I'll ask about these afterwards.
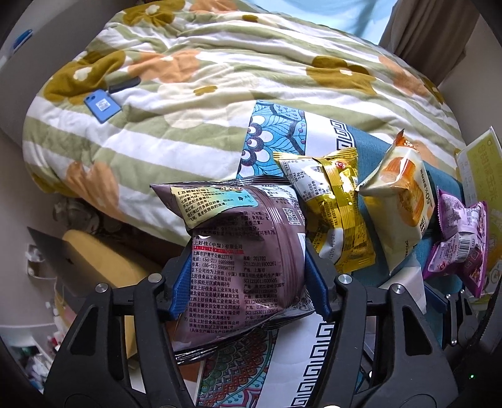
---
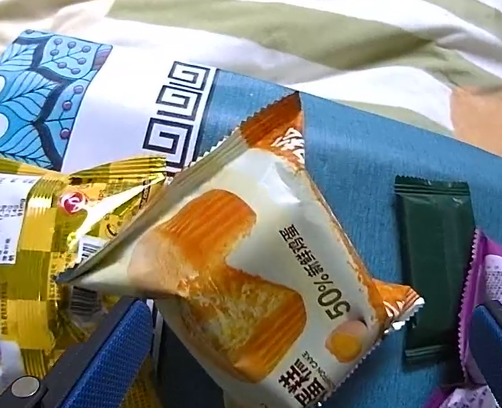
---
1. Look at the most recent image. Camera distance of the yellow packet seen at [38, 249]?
5.0 inches
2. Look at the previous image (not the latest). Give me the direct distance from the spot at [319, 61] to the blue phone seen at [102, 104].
27.1 inches
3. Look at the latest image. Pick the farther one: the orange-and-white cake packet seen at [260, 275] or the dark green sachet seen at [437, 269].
the dark green sachet
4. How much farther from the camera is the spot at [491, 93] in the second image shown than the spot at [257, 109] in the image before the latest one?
9.4 inches
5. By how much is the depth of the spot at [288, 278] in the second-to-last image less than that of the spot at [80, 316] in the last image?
1.3 inches
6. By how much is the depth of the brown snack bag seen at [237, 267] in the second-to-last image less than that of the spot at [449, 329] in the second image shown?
3.5 inches
